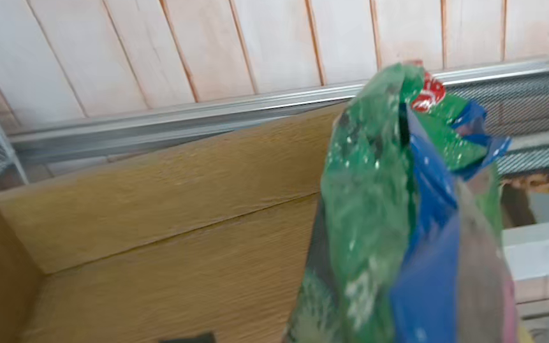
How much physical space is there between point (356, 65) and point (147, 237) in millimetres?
251

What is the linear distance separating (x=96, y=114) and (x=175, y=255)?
8.22 inches

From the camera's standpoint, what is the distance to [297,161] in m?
0.405

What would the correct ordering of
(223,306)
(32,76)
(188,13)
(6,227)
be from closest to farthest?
(223,306), (6,227), (188,13), (32,76)

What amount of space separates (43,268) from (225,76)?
22.1cm

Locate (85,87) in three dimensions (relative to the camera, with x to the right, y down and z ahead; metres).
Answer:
(-0.192, -0.088, 0.521)

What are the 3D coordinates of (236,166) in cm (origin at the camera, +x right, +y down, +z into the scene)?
(-2.8, -0.6, 40.1)

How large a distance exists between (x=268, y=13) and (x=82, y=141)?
0.239 metres

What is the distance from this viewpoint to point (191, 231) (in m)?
0.433

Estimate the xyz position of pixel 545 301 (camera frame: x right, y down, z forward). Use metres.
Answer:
(0.399, 0.186, 0.586)

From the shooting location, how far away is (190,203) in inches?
16.42

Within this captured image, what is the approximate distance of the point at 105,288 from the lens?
16.19 inches

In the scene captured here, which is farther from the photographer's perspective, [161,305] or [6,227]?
[6,227]

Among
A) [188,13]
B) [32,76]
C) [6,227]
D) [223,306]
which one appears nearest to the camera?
[223,306]

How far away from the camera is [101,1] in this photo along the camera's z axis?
46.1 centimetres

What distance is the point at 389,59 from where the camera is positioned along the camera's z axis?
44.8 cm

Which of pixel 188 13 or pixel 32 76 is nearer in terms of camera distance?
pixel 188 13

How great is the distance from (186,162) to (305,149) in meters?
0.099

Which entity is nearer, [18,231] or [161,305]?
[161,305]

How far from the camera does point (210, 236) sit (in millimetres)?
422

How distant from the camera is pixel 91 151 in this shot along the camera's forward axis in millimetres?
527

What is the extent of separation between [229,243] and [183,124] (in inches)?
6.11

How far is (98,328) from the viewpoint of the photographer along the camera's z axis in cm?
38.3
